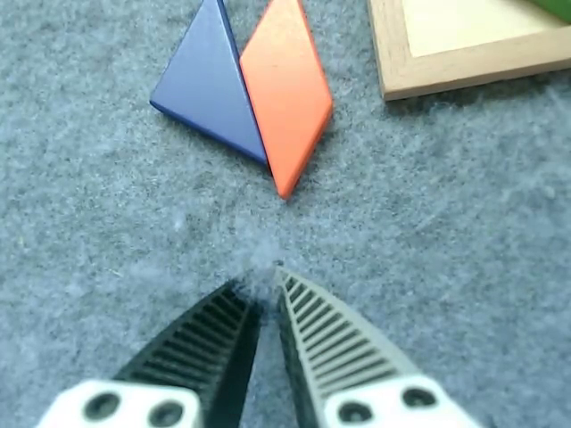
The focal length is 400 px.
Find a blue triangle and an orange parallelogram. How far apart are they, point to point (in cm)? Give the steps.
Blue triangle: pixel (201, 91), depth ≈ 13.7 cm
Orange parallelogram: pixel (282, 70), depth ≈ 13.3 cm
Offset in the image plane ≈ 2.8 cm
Depth offset = 13.7 - 13.3 = 0.4 cm
Distance = sqrt(offset in the image plane^2 + depth offset^2) = sqrt(2.8^2 + 0.4^2) = 2.8 cm
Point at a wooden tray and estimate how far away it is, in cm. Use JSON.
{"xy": [434, 45], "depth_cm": 12.7}
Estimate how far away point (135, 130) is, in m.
0.15
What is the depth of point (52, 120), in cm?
15.6
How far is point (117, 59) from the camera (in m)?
0.15
